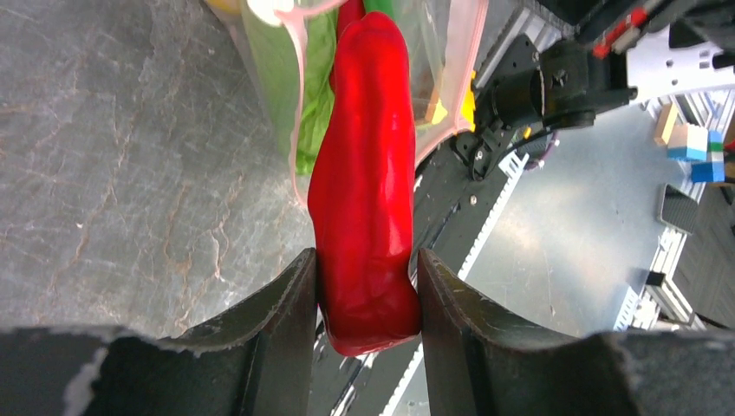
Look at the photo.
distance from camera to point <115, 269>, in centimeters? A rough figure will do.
Approx. 28 centimeters.
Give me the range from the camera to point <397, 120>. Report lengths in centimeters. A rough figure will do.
Approx. 14 centimeters.
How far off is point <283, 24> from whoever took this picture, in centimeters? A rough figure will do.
Approx. 14 centimeters.
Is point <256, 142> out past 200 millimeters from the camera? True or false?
True.
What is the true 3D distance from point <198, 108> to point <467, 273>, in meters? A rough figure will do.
Approx. 0.34 meters.
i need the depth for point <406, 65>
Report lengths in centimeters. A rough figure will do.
Approx. 15 centimeters.
